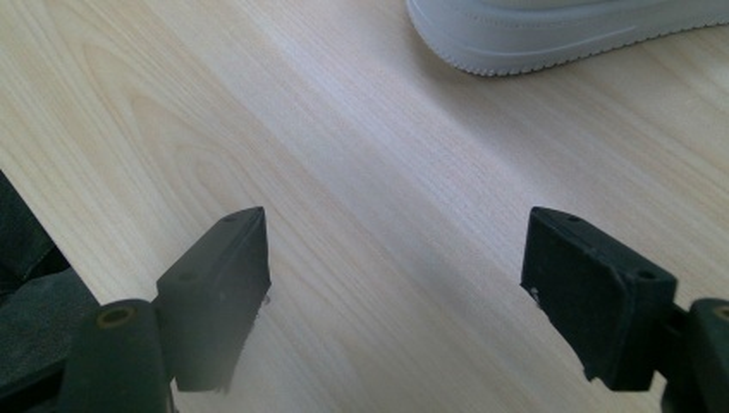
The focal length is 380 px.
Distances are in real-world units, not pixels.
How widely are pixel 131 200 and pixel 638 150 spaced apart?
0.737 feet

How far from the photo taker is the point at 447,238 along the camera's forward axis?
15.5 cm

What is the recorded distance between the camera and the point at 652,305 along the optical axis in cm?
6.5

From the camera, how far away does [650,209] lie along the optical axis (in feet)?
0.493

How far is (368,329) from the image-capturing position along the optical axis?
15.1cm

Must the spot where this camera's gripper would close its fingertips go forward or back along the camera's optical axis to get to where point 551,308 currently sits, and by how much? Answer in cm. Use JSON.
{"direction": "back", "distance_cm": 2.5}

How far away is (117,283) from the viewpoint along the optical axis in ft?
0.541

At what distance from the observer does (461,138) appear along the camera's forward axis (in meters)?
0.164

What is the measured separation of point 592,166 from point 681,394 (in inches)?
4.45

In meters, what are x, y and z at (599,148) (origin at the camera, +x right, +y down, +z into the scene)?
(0.100, -0.024, 0.157)

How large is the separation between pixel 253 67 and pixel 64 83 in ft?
0.327

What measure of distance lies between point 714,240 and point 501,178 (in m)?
0.084

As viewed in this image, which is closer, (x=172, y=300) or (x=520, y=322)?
(x=172, y=300)

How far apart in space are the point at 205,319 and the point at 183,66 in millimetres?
161

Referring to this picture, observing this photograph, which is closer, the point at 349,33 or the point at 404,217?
the point at 404,217

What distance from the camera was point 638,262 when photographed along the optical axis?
7.0cm

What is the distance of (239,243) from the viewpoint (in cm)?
8.1

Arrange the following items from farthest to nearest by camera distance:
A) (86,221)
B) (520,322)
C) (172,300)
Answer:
(86,221), (520,322), (172,300)

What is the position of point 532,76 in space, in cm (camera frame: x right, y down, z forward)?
(7.5, -5.8, 16.6)

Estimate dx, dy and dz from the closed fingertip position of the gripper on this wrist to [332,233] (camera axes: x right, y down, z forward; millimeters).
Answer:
(-22, 5, 48)

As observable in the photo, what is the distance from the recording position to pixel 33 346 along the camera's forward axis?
250 mm

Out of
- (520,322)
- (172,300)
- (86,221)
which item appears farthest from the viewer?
(86,221)

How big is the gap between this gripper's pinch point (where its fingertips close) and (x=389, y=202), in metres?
0.049

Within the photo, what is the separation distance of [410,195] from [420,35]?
0.069m

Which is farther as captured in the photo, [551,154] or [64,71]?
[64,71]

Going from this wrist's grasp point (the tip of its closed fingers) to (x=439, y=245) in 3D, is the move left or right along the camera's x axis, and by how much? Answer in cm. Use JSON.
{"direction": "right", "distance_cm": 2.2}

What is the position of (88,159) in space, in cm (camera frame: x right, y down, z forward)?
(-13.3, -2.3, 17.9)
